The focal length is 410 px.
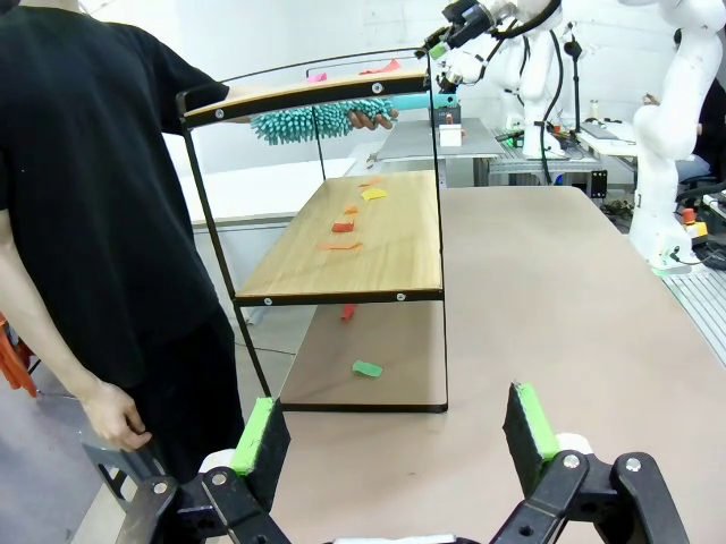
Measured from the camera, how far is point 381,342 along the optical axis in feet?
1.827

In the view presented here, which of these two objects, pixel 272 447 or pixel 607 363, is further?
pixel 607 363

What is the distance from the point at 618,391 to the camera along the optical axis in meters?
0.410

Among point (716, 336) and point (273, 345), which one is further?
point (273, 345)

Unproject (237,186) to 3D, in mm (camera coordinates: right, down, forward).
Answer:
(-469, -337, 1434)

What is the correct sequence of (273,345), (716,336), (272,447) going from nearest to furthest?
(272,447) → (716,336) → (273,345)

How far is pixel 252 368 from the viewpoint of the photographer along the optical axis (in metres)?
1.828

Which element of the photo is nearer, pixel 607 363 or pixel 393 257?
pixel 393 257

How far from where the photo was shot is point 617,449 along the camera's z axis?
34.2cm

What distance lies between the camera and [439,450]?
388mm

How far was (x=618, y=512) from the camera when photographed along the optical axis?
7.7cm

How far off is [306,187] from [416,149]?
90.9cm

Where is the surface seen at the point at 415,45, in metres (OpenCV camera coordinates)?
(0.416, -1.930, 3.023)

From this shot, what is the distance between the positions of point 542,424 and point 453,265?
0.621 m

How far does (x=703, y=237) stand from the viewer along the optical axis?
0.871 m

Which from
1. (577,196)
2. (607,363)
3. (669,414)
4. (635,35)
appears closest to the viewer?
(669,414)

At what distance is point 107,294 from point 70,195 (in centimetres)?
14.2

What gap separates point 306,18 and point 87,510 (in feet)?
12.012

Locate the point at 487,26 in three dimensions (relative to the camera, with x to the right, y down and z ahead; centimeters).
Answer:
(25.0, -51.7, 70.9)

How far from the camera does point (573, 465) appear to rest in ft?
0.278

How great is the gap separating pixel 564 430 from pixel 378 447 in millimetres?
199

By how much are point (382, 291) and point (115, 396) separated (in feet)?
1.333

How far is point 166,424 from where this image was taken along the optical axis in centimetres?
63.7
